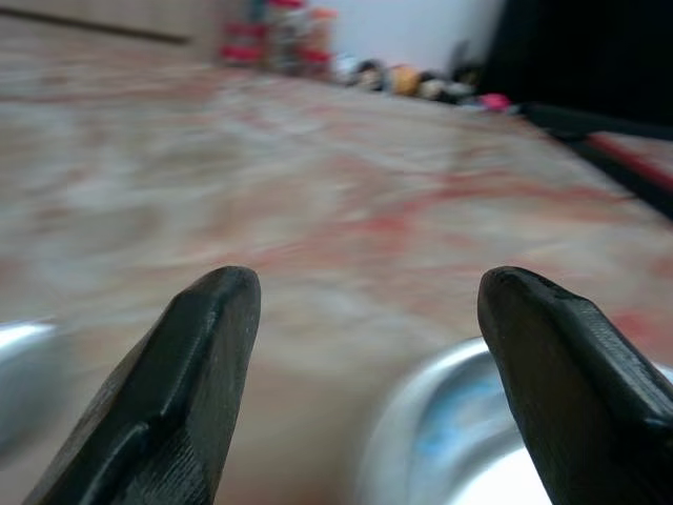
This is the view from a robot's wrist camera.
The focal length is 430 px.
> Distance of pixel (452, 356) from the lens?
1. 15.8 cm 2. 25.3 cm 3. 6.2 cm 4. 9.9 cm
1
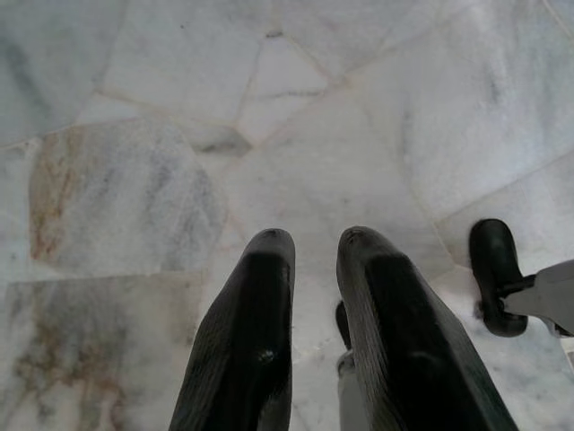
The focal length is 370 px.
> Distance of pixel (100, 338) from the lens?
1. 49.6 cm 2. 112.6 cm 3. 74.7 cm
3
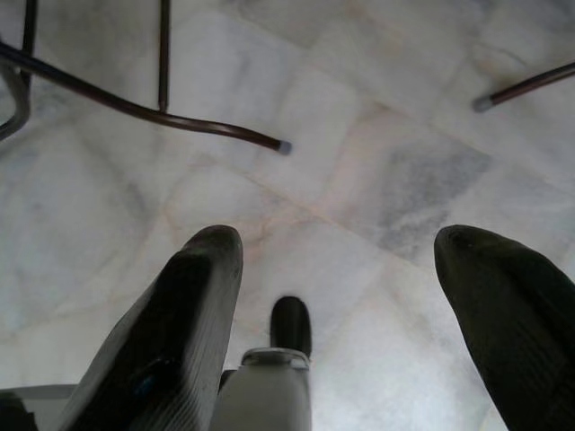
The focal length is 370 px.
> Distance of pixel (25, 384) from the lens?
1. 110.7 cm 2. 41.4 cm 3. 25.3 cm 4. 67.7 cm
4
